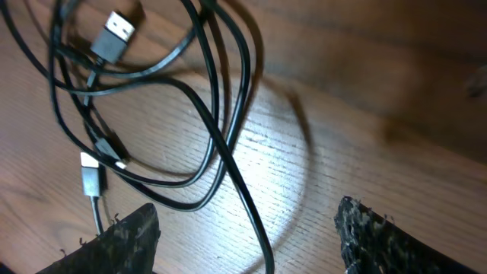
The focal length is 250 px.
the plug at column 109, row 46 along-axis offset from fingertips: 8.5cm
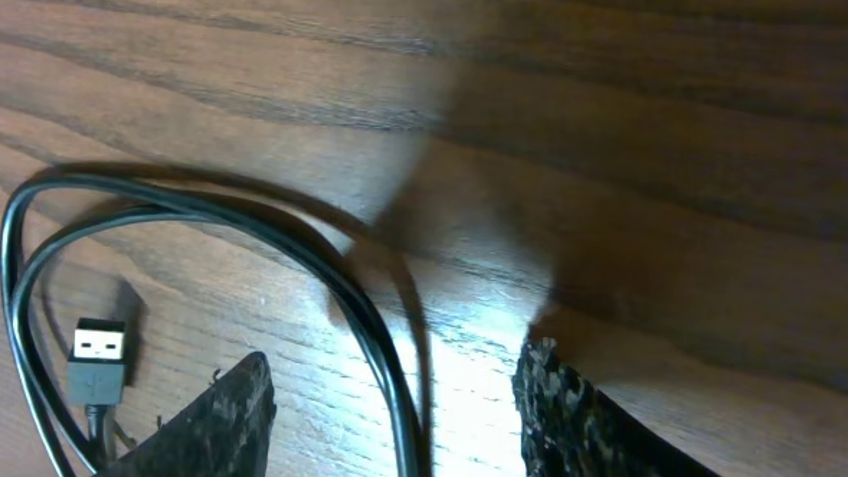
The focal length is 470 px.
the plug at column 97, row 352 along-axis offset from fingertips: 3.3cm
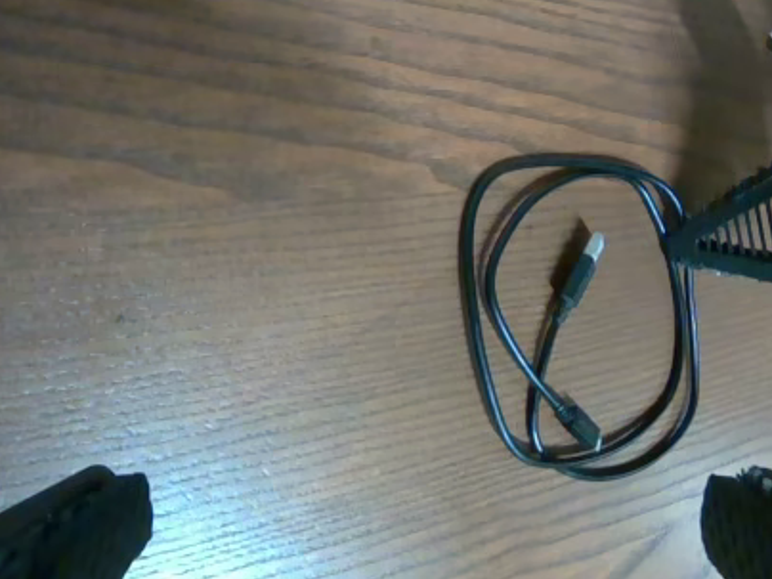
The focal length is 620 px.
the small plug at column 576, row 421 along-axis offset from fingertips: 15.5cm
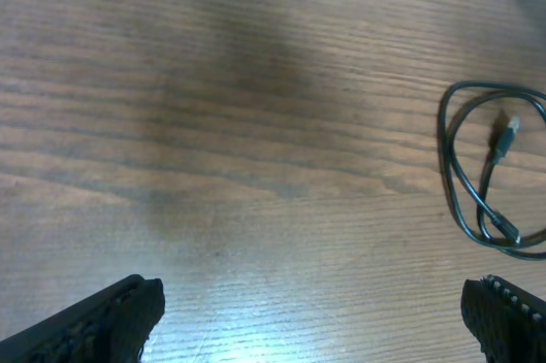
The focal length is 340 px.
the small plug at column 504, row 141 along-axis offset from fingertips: 18.7cm
